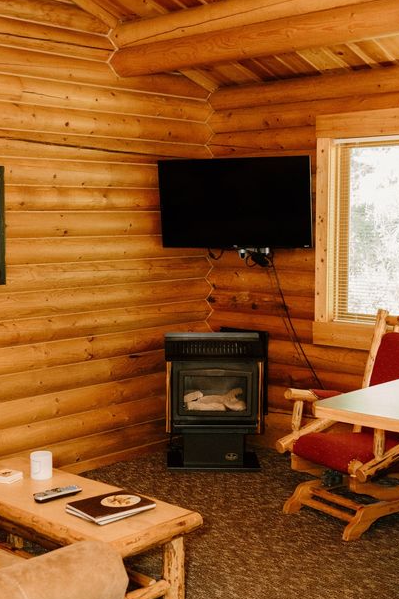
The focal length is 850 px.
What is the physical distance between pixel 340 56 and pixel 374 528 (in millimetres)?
2886

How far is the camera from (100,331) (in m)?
5.56

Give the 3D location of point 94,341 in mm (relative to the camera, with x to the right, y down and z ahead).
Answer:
(-688, 274, 5522)

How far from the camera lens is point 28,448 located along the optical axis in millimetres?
5131

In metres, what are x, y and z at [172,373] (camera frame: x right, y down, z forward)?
(-0.18, 0.48, 5.53)

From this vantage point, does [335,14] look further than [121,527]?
Yes

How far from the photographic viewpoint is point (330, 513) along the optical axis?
4.50 meters

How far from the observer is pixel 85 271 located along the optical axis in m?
5.44

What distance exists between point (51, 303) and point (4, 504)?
202 cm

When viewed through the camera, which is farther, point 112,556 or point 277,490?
point 277,490

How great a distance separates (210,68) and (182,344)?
6.56ft

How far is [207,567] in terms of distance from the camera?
399cm

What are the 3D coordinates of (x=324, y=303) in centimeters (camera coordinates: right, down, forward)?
(84, 3, 574)

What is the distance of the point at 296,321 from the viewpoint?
5977 mm

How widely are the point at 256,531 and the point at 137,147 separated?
8.85ft

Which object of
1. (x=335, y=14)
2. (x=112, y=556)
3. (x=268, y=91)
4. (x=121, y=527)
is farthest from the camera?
(x=268, y=91)

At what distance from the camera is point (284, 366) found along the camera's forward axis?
6.06 meters

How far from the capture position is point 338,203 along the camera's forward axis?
19.0ft

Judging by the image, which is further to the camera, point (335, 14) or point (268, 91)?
point (268, 91)

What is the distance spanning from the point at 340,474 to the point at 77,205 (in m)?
2.29

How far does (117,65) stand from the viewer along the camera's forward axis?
216 inches

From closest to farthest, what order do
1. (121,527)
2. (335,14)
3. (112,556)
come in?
(112,556)
(121,527)
(335,14)

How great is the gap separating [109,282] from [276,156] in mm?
1390
